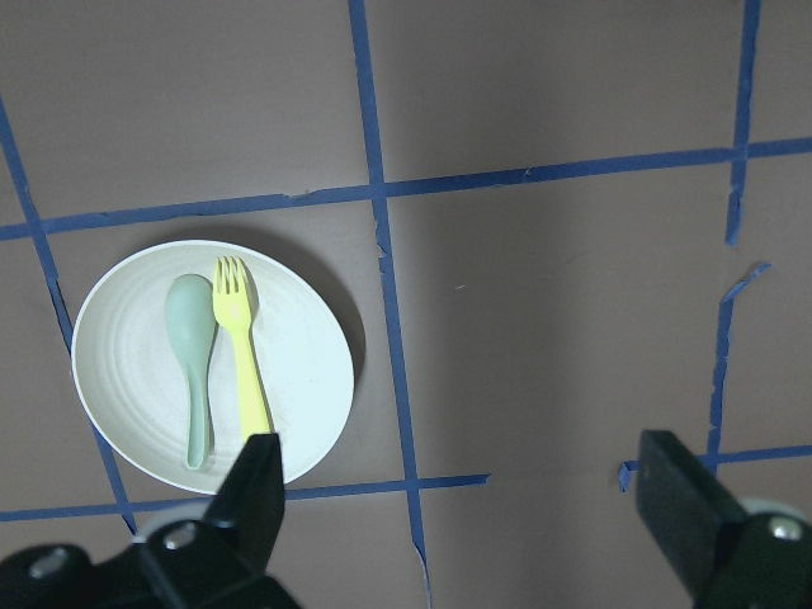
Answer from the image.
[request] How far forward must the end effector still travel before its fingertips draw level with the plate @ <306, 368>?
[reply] Approximately 27.0 cm.
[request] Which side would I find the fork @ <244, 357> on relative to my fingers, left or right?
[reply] Left.
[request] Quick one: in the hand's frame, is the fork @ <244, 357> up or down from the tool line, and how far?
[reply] 5.5 cm down.
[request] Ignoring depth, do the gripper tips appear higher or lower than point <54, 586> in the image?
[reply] Higher.
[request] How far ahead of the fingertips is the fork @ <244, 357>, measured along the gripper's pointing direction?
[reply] Approximately 25.8 cm.
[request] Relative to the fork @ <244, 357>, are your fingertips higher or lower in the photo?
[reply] Lower.
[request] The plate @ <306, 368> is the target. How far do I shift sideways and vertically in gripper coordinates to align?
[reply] 9.9 cm to the left / 6.7 cm down.
